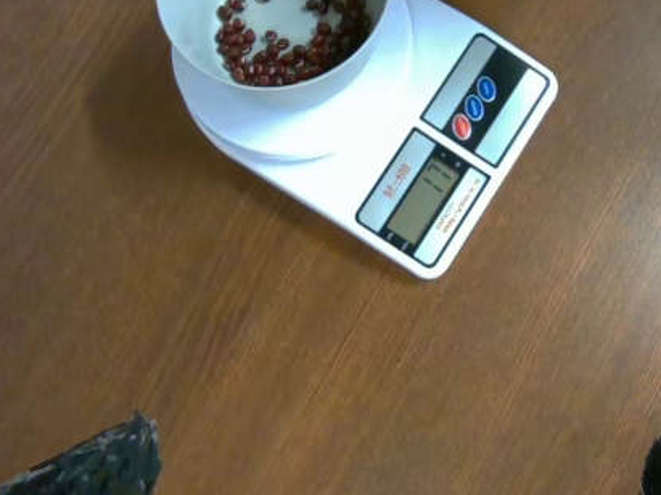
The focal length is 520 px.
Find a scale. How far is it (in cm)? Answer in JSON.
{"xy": [396, 158], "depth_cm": 31.3}
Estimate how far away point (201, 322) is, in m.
0.324
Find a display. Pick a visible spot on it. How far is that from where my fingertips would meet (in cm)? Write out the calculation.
Where the fingertips would meet: at (404, 457), depth ≈ 9.5 cm
Display: at (428, 193), depth ≈ 31.3 cm
Ahead = object depth - fingertip depth = 31.3 - 9.5 = 21.8 cm
Right of the fingertips ≈ 1.2 cm
Down from the fingertips ≈ -8.1 cm
Total distance = sqrt(ahead^2 + right^2 + down^2) = sqrt(21.8^2 + 1.2^2 + (-8.1)^2) = 23.3 cm
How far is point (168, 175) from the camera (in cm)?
33.8
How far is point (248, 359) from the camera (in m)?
0.320
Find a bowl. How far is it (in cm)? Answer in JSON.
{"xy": [317, 89], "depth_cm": 26.7}
